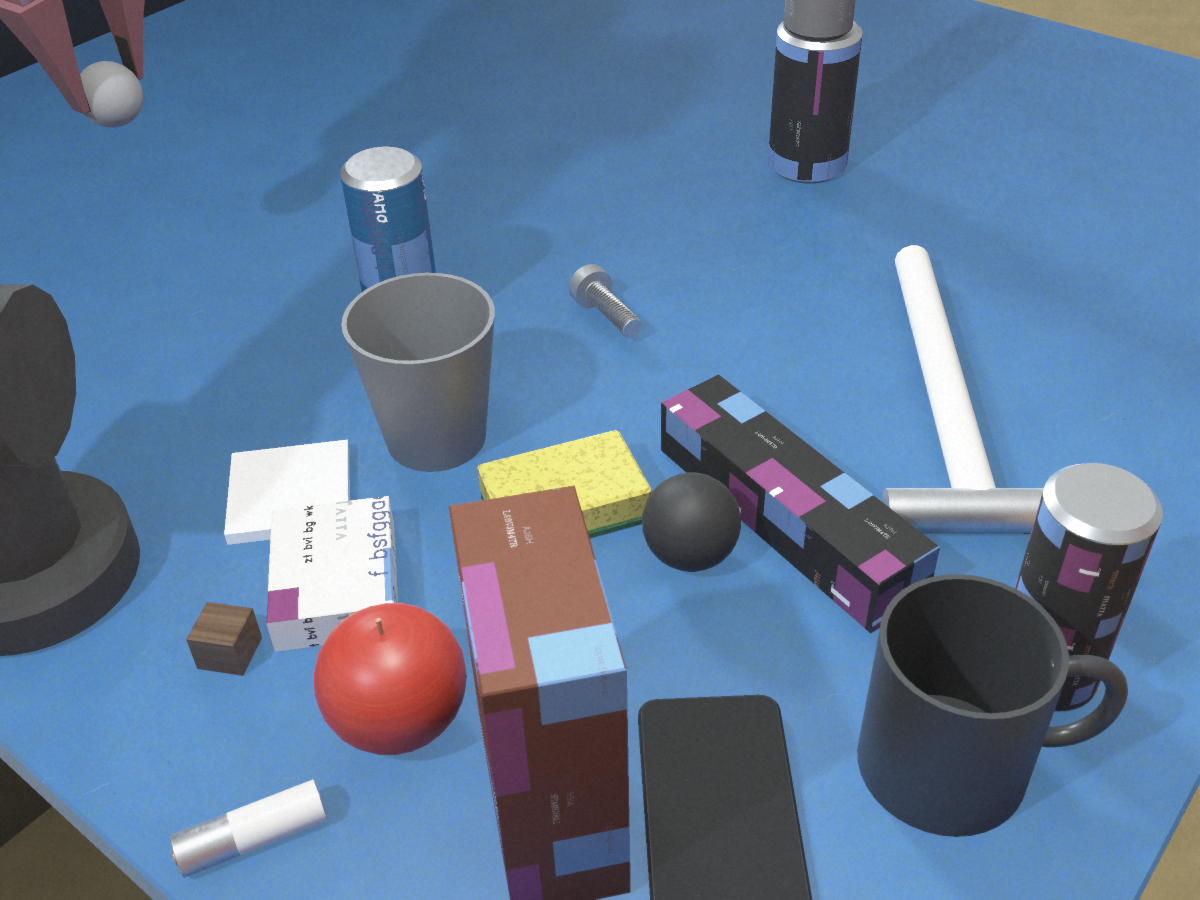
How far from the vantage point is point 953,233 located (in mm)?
1001

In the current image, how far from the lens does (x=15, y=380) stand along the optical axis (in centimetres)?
62.9

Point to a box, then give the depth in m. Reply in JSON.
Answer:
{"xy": [547, 694], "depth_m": 0.486}

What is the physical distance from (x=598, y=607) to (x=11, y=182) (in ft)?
2.703

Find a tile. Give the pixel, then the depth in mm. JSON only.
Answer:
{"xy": [283, 485], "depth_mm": 796}

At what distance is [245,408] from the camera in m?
0.865

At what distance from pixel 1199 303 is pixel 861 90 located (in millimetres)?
389

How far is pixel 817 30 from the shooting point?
971 mm

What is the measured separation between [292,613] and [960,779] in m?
0.354

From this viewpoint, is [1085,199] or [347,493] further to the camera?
[1085,199]

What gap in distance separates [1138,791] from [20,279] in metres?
0.848

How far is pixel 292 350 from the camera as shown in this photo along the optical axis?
0.911 metres

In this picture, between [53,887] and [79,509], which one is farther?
[53,887]

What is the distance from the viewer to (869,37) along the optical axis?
1261 mm

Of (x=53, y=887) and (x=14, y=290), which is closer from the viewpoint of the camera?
(x=14, y=290)

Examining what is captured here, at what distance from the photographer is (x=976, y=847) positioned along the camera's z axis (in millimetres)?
611

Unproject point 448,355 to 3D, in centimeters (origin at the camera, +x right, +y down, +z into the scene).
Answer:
(-8.8, -5.5, 74.3)

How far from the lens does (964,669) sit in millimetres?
654

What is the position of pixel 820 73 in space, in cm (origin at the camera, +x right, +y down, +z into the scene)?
(17.0, -29.1, 99.2)
